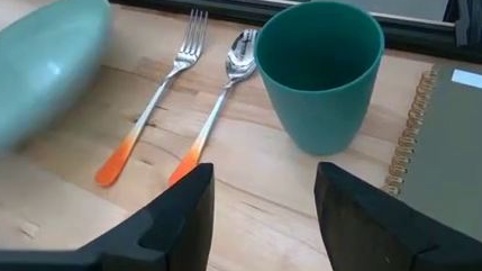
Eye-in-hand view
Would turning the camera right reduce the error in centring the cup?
yes
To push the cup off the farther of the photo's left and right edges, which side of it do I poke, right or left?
right
